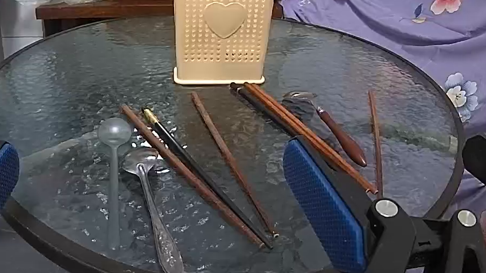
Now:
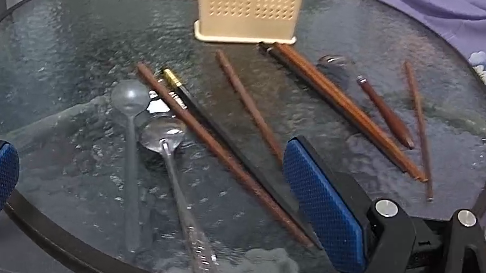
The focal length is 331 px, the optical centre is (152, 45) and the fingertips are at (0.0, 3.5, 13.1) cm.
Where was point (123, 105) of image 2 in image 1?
[108, 139]
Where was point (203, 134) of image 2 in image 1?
[175, 160]
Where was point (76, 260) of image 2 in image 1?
[66, 256]
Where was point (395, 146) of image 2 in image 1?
[350, 166]
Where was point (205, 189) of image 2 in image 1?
[174, 203]
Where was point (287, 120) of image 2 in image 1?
[252, 149]
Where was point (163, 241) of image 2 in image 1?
[137, 242]
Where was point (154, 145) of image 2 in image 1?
[132, 169]
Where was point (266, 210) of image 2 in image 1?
[226, 220]
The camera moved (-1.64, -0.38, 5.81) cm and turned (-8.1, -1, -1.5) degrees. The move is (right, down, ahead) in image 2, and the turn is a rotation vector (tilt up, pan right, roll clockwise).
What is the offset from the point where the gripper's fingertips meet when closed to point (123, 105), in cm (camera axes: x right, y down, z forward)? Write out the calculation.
In image 1: (108, 139)
Lens distortion: too large to triangulate
Depth ≈ 28.9 cm
Right of the camera = (x − centre x) × depth / focal length = (123 − 152) × 28.9 / 331 = -2.5 cm
Down from the camera = (y − centre y) × depth / focal length = (105 − 45) × 28.9 / 331 = 5.2 cm
From the fingertips = (right, down, depth) − fingertips = (-2.5, 5.2, 28.9) − (0.0, 3.5, 13.1) = (-2.5, 1.7, 15.8) cm
Would closing now pinch that exact spot? no
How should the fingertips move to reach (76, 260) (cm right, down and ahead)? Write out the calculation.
In image 1: (66, 256)
Lens distortion: noticeable, but triangulation still works here
Corrected for the turn = (66, 256) rotated by (8.1, 1, 1.5) degrees = (74, 193)
Parallax in y = 193 − 260 = -67 px
Pixels from centre = 193 − 45 = 148 px
Depth = (focal length × move down − pixels from centre × move ahead) / parallax = (331 × (-0.38) − 148 × 5.81) / (-67) = (-125.78 − 859.88) / (-67) = -985.66 / (-67) = 14.7 cm
Right of the camera ≈ -4.1 cm
Down from the camera ≈ 11.5 cm
From the fingertips = (right, down, depth) − fingertips = (-4.1, 11.5, 14.7) − (0.0, 3.5, 13.1) = (-4.1, 8.0, 1.6) cm
Would closing now pinch that exact spot? no
